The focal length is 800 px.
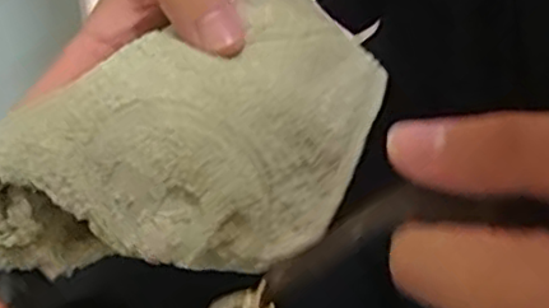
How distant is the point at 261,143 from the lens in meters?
0.263

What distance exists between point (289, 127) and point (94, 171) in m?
0.066

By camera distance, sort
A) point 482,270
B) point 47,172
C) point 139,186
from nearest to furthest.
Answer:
point 482,270 < point 47,172 < point 139,186

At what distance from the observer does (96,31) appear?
1.011 feet

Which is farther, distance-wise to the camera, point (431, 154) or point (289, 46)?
point (289, 46)

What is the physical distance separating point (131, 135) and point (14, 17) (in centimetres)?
201.7

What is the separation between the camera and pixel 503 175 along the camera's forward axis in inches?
7.96

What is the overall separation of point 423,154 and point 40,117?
4.52 inches

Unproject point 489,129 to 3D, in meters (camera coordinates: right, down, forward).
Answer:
(0.056, -0.006, 0.206)

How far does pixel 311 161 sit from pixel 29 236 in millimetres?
96

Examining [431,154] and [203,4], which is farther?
[203,4]

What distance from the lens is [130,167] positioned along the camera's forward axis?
251mm

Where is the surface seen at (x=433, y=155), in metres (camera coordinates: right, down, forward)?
(0.042, 0.000, 0.207)

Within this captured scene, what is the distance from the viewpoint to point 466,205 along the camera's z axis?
0.209 m

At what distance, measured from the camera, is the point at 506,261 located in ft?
0.635

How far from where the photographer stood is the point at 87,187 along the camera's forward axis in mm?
237

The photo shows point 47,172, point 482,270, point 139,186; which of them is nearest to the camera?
point 482,270

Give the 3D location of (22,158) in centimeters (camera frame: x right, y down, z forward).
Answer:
(-7.2, 0.1, 22.8)

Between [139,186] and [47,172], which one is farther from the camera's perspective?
[139,186]

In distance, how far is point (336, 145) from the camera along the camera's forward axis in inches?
10.90

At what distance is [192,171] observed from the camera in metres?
0.256

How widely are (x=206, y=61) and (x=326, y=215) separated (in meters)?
0.069

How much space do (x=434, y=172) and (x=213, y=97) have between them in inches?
3.33
